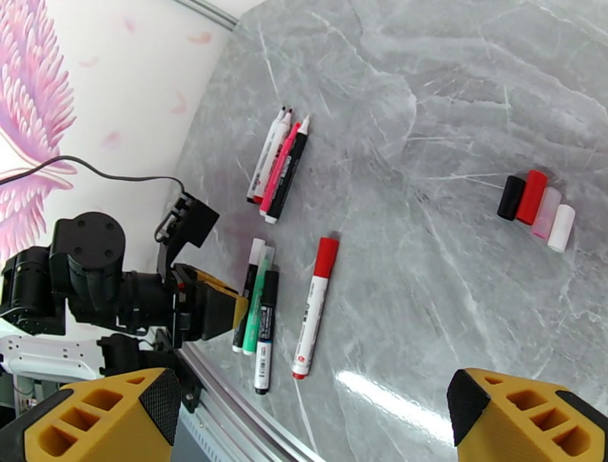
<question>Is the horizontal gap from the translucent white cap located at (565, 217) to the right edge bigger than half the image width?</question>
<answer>no</answer>
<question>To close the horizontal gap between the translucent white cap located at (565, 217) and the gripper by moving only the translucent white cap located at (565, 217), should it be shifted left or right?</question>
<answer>left</answer>
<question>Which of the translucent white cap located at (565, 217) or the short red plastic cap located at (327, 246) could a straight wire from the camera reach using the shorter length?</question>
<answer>the translucent white cap</answer>
